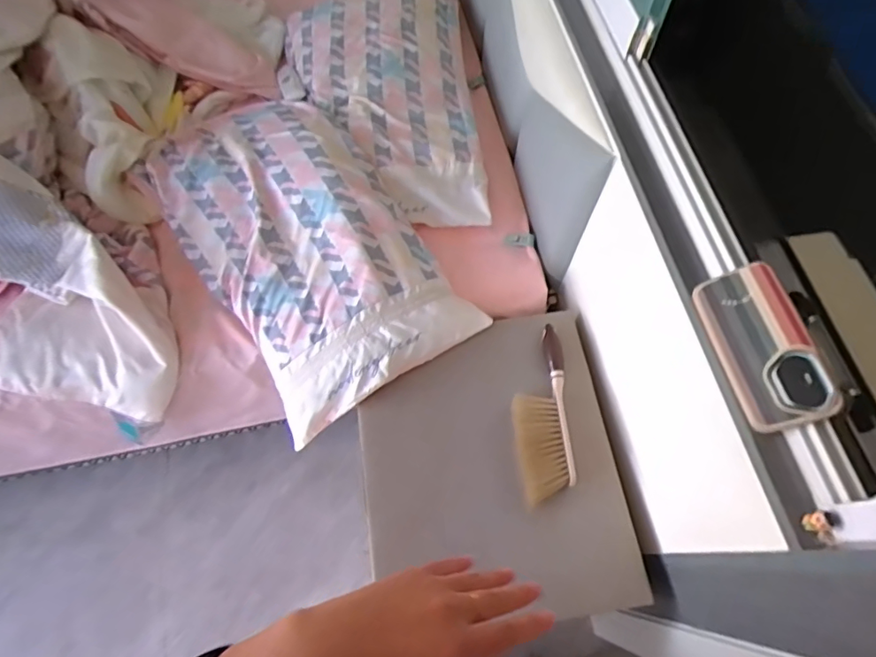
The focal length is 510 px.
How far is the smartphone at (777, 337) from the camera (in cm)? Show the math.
Edge pixels: (727, 272), (803, 424)
Actual span across the view ≈ 17.7 cm
Apparent span = sqrt((803 - 727)^2 + (424 - 272)^2) = 170 px
Depth = focal length * actual span / apparent span = 510 * 17.7 / 170 = 53.1 cm
